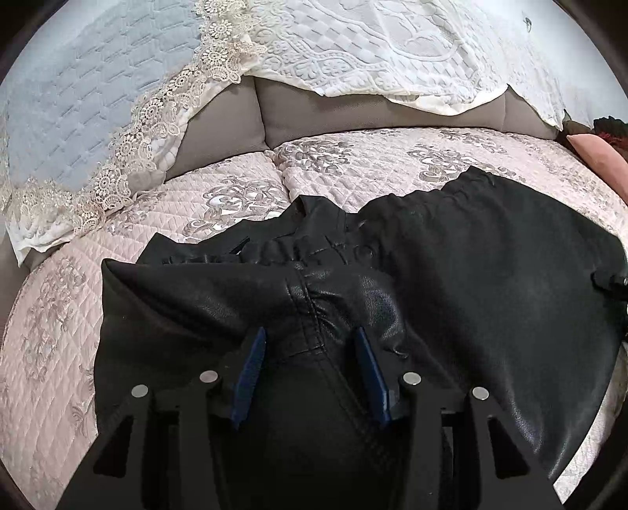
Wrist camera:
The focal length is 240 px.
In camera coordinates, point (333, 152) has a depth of 34.7 cm.
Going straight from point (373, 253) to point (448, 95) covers 49.0 cm.
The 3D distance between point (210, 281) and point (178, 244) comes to 8.9 cm.
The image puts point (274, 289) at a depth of 12.3 cm.
